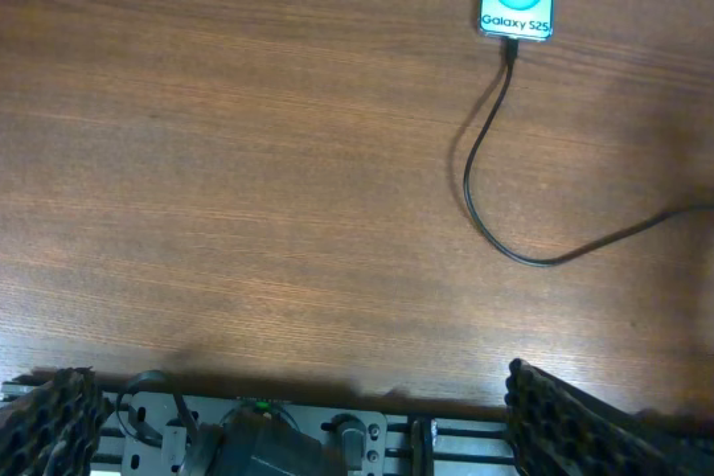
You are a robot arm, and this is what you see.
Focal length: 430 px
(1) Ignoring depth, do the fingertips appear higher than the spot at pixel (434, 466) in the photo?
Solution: Yes.
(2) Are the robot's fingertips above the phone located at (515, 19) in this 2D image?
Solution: No.
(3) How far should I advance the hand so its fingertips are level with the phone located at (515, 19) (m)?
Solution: 0.38 m.
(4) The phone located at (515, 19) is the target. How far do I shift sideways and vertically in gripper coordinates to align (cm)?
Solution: 19 cm to the right, 8 cm up.
